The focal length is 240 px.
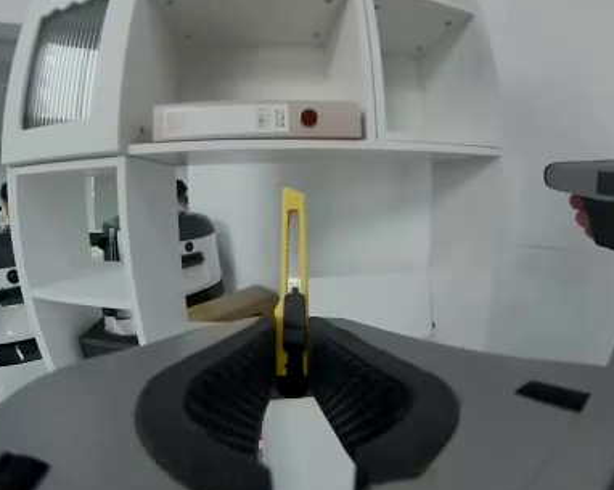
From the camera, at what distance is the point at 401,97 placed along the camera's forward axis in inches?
22.45

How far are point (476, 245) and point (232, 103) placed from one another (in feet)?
1.902

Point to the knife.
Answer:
(290, 259)

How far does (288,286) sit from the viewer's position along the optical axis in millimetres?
122

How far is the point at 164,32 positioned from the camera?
333 millimetres

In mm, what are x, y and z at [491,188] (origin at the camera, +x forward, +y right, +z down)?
(442, 391, -103)

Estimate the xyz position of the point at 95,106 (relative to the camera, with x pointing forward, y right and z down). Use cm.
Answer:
(25.1, -32.4, -19.9)

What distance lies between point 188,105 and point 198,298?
111.9 centimetres

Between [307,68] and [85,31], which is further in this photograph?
[307,68]

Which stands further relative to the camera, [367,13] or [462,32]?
[462,32]

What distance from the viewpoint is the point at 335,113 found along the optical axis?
12.72 inches

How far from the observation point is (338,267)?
3.198ft

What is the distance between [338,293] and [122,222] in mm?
531

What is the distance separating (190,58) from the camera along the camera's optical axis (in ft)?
1.487

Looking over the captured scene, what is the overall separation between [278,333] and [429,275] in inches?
27.85

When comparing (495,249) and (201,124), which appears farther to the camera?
(495,249)

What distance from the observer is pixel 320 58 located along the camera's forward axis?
50.4 centimetres

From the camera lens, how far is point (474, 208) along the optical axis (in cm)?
49.7
